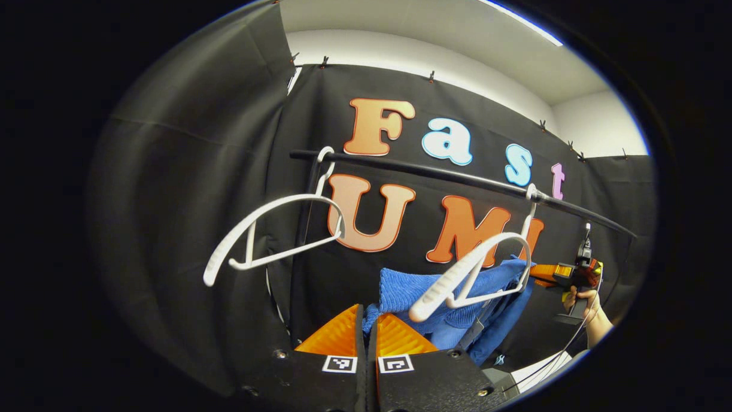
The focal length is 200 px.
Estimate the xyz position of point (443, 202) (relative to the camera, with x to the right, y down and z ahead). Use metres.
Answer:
(0.294, -0.018, 0.683)

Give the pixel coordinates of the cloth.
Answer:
[417,293]

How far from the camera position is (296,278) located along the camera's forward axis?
0.304 m

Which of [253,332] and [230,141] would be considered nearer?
[230,141]

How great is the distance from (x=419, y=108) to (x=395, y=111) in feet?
0.356

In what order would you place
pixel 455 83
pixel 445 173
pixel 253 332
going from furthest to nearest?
pixel 455 83, pixel 253 332, pixel 445 173

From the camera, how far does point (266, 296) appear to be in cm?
70.6

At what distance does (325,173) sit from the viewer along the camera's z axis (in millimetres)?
311

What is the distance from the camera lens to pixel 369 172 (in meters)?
0.699

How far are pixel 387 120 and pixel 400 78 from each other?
12.43 inches

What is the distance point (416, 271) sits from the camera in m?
0.705

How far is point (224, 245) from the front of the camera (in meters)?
0.132

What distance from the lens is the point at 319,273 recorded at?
754 millimetres

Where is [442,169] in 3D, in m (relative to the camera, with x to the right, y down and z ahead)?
(0.106, -0.058, 0.248)

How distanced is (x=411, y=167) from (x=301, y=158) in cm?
18.6

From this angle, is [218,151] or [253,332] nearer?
[218,151]

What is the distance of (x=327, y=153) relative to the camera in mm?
289

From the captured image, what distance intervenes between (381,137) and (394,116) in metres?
0.124
